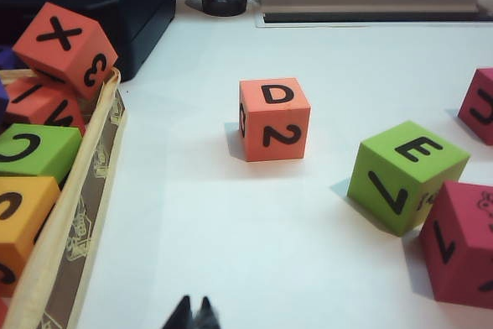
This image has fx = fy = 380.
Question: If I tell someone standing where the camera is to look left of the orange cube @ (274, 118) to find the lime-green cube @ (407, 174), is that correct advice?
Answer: no

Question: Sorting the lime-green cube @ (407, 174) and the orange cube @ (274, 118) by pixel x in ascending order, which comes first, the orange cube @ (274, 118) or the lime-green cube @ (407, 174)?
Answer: the orange cube

